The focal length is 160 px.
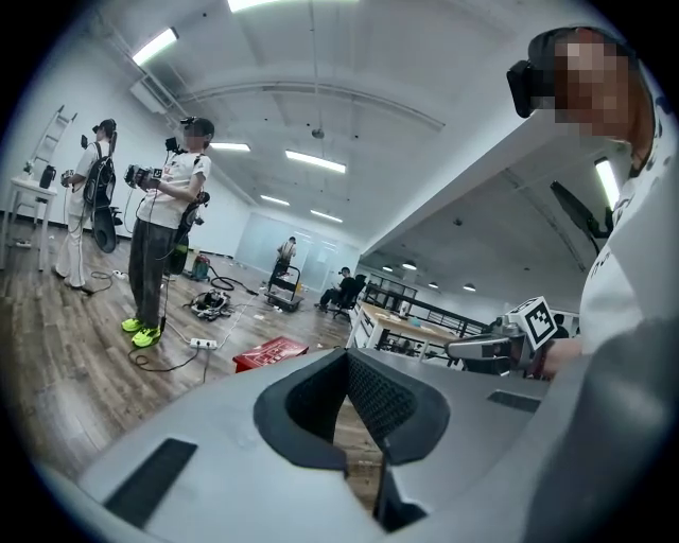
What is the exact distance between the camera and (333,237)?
6.336 m

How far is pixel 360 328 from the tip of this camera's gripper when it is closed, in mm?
3149

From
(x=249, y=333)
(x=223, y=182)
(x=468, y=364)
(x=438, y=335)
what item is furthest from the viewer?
(x=223, y=182)

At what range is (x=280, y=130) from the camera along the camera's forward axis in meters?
2.893

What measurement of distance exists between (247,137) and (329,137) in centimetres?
240.9

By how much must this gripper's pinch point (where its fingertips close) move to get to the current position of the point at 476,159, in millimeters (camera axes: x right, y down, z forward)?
(1031, -933, 772)

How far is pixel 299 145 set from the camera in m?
3.322

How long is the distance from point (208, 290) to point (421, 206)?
11.457 feet

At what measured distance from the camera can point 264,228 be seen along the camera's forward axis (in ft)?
20.261

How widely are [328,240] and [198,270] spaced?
462.5 centimetres

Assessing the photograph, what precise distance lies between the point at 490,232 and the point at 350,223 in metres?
4.794

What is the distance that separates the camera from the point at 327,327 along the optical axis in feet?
9.455

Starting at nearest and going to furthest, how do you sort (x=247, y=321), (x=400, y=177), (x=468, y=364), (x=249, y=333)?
(x=468, y=364) < (x=249, y=333) < (x=247, y=321) < (x=400, y=177)

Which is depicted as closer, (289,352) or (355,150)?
(289,352)

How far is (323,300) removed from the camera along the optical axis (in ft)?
13.224

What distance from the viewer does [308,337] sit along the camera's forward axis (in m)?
2.140

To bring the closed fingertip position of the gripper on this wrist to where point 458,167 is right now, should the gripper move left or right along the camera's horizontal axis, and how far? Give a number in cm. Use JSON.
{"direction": "right", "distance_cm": 107.0}

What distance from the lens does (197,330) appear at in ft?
3.950

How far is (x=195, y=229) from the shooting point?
13.459 ft

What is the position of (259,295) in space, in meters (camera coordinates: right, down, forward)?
(-1.781, 0.498, 3.151)

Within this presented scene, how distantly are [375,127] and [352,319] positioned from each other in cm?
398.6

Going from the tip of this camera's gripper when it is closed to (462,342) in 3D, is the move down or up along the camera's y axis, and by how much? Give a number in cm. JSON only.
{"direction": "down", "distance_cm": 6.4}

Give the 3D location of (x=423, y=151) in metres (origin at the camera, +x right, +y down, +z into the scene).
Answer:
(1.469, -2.221, 2.357)

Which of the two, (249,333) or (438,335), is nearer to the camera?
(438,335)

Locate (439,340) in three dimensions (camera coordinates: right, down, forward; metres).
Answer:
(0.919, 0.663, 1.336)

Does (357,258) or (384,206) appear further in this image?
(357,258)

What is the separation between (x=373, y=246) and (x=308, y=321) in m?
3.127
